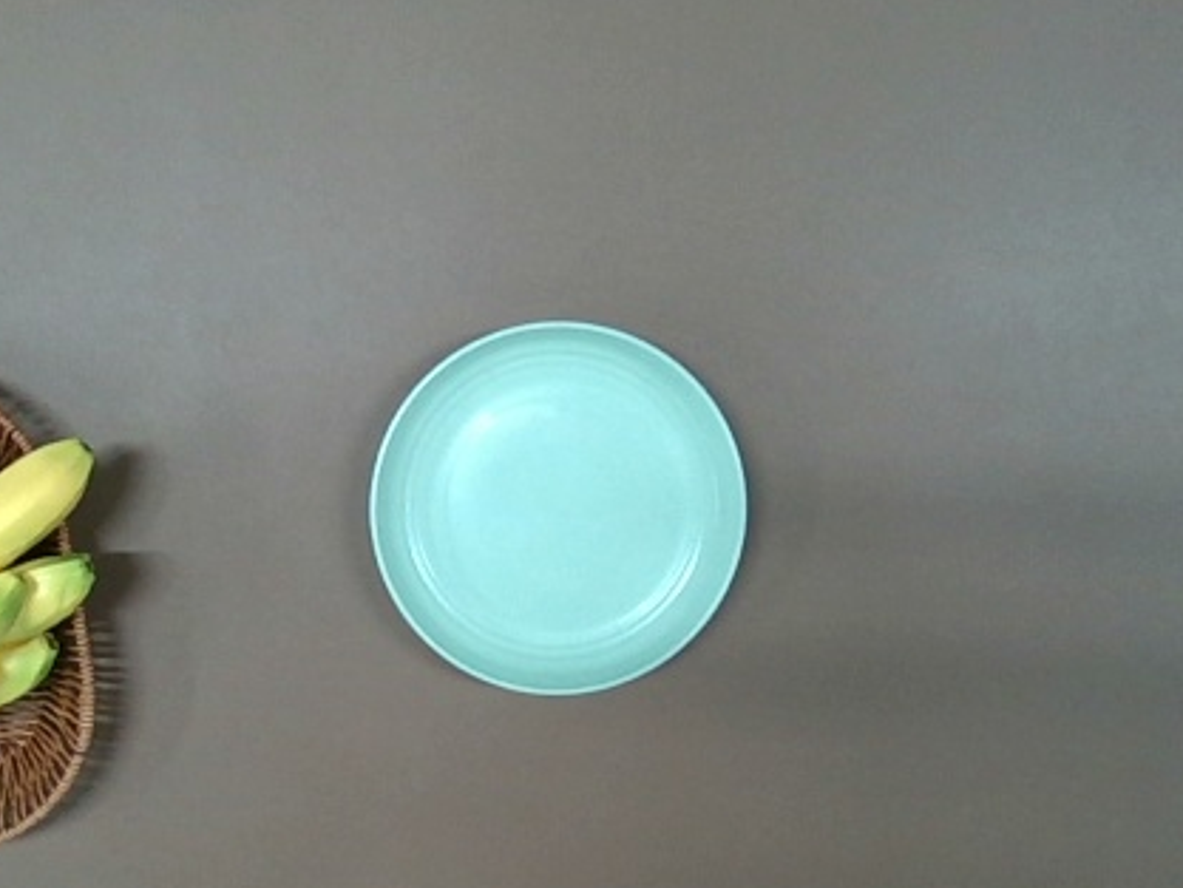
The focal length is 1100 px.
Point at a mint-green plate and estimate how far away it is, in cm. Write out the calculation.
Location: (560, 489)
Opposite edges: (370, 507), (744, 507)
Apparent size = 744 - 370 = 374 px
True size ≈ 19.8 cm
Depth = focal length * true size / apparent size = 1100 * 19.8 / 374 = 58.2 cm
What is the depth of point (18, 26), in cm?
57.4
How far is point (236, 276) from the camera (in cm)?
59.3
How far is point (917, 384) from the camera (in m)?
0.586
